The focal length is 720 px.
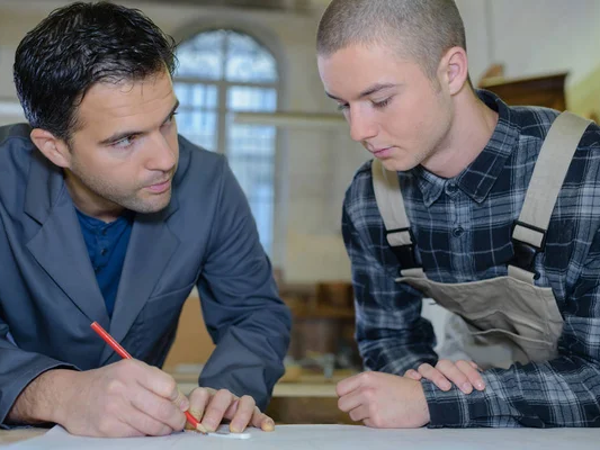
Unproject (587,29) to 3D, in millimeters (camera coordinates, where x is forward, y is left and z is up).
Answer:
(3897, -1551, 1056)

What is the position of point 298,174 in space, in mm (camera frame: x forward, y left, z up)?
(10282, 16, 717)

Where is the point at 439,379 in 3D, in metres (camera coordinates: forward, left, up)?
(1.45, -0.28, -0.31)

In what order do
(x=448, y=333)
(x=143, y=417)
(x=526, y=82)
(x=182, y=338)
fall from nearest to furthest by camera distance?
(x=143, y=417), (x=448, y=333), (x=526, y=82), (x=182, y=338)

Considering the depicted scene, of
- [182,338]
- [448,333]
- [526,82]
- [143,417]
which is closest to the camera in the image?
[143,417]

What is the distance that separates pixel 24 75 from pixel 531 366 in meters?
1.32

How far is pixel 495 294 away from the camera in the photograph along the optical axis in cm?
173

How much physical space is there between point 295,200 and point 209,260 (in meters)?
8.34

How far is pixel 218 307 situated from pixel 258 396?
1.04 feet

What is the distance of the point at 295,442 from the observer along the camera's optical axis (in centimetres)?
116

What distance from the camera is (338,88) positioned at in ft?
5.04

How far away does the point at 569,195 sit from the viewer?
1543 mm

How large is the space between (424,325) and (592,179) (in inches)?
25.3

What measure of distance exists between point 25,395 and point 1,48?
374 inches

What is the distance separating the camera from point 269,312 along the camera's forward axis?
1891 millimetres

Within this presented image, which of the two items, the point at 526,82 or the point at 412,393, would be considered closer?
the point at 412,393

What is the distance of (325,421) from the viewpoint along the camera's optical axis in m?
1.81

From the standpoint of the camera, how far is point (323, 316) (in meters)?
8.25

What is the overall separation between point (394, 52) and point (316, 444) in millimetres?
830

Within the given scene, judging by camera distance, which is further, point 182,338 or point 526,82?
point 182,338

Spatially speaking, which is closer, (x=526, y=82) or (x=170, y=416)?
(x=170, y=416)

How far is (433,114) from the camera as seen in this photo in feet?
5.13

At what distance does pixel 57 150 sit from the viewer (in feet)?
5.78
